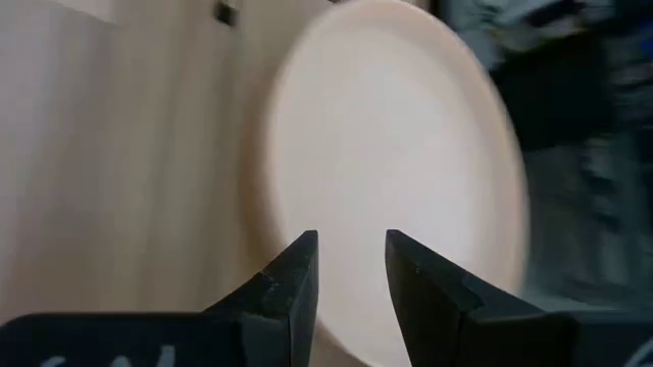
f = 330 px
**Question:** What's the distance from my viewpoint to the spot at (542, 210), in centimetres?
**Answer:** Seen from the camera, the spot at (542, 210) lies at a depth of 207.1 centimetres.

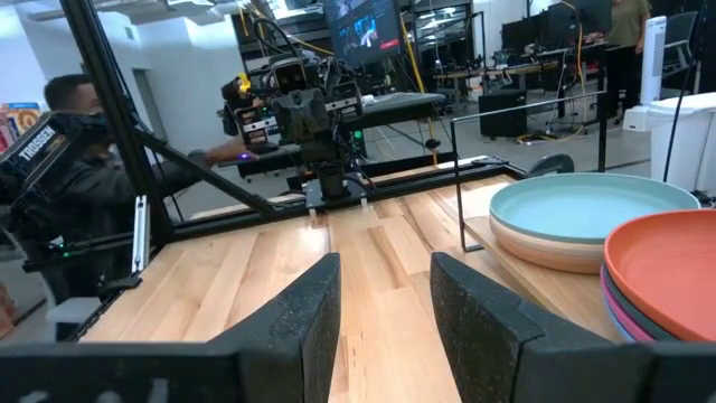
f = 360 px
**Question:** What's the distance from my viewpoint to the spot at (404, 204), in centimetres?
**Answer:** Seen from the camera, the spot at (404, 204) lies at a depth of 69.8 centimetres.

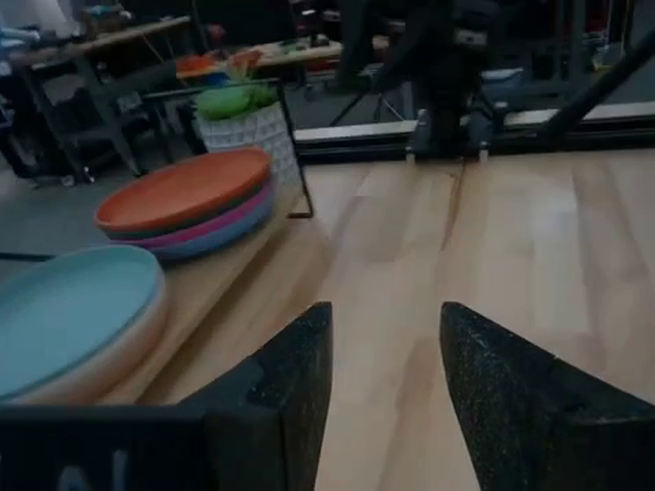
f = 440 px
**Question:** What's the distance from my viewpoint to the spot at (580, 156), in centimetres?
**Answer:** Seen from the camera, the spot at (580, 156) lies at a depth of 60.3 centimetres.

